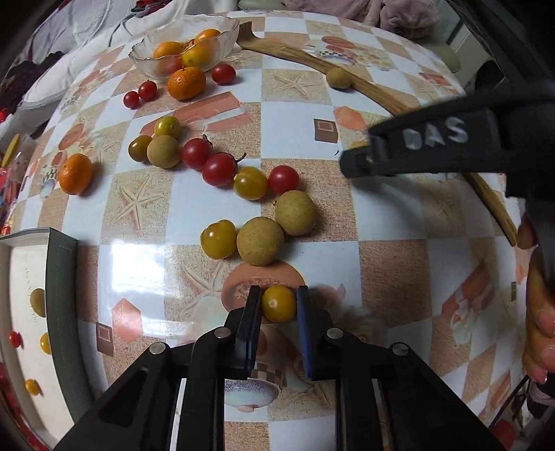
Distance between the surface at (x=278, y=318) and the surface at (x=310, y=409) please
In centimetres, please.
Roughly 7.7 cm.
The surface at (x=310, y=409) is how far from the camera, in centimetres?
11.2 cm.
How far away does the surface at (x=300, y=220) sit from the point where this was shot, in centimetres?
I'd say 12.1 cm.
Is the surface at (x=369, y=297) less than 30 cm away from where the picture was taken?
Yes.
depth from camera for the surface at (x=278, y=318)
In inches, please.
I'd say 4.4 in.
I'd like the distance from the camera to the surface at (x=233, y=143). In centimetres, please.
Roughly 15.3 cm from the viewpoint.
